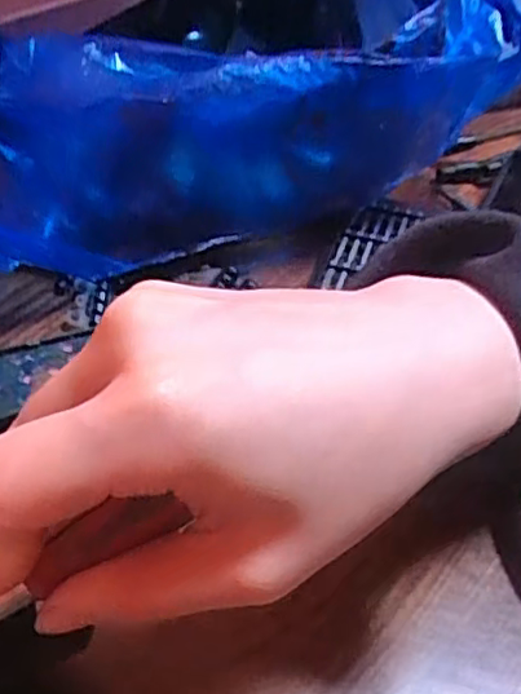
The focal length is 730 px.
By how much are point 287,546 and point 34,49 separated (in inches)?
12.52

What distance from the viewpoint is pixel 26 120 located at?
1.287 ft

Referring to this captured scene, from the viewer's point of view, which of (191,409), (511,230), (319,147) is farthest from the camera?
(319,147)

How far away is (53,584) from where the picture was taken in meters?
0.160

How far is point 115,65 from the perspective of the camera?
378 millimetres

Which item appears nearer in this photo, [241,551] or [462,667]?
[241,551]

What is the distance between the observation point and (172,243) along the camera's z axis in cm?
39.7

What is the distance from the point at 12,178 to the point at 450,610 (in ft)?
1.007

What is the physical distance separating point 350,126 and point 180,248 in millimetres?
105

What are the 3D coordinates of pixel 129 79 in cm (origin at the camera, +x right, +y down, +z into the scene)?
(-6.4, -12.4, 37.3)

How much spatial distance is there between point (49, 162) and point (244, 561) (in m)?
0.302

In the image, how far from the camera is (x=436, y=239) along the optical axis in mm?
211

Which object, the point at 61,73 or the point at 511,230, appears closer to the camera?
the point at 511,230

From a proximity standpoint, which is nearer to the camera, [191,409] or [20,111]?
[191,409]

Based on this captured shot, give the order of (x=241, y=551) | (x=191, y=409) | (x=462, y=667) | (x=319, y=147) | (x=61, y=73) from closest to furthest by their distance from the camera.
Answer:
1. (x=191, y=409)
2. (x=241, y=551)
3. (x=462, y=667)
4. (x=61, y=73)
5. (x=319, y=147)

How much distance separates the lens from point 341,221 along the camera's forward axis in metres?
0.453

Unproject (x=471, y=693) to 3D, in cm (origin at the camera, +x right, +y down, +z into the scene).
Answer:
(7.4, 12.2, 25.3)

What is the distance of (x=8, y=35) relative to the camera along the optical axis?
384 millimetres

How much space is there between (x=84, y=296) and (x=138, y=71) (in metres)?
0.108

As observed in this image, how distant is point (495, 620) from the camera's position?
10.49 inches

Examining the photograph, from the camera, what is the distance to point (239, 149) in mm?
412

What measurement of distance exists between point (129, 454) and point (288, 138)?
0.307 metres

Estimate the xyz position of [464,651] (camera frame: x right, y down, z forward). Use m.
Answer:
(0.074, 0.111, 0.263)
